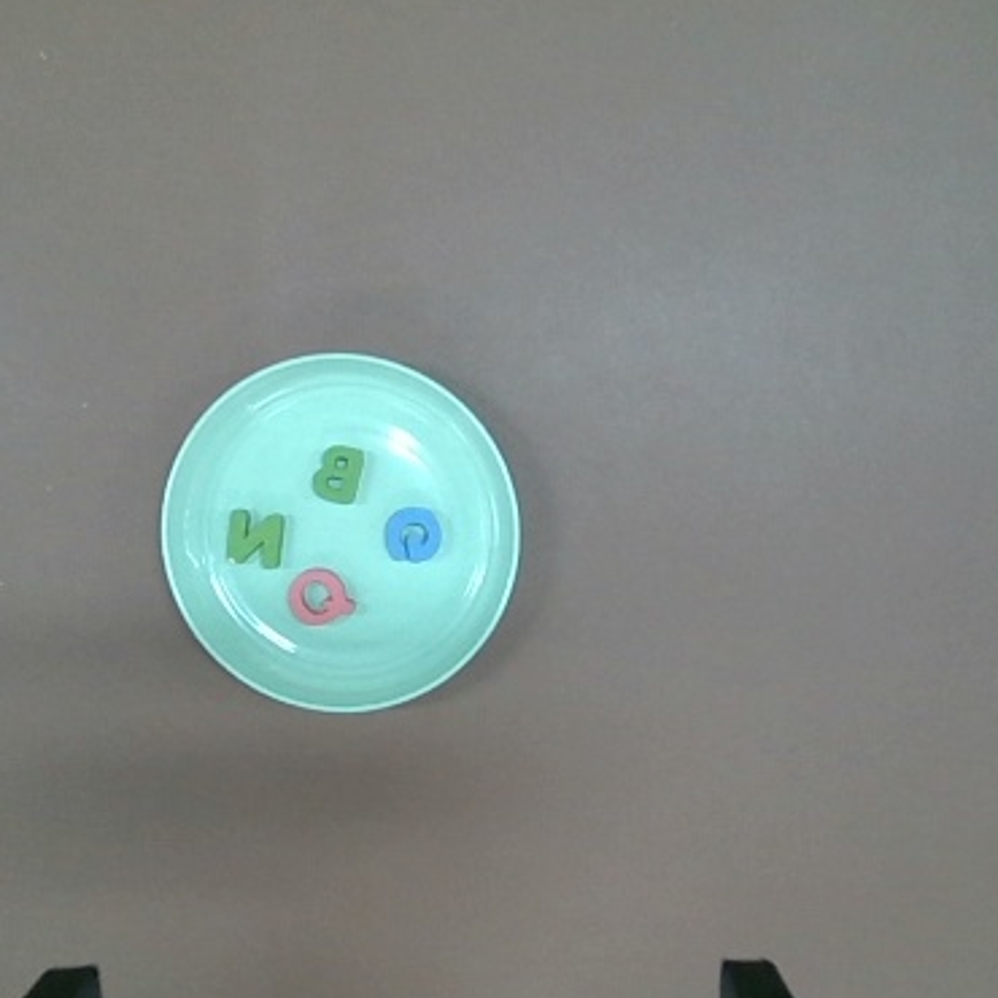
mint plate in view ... YES.
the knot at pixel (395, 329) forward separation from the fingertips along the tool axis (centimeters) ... No knot in view.
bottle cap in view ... NO.
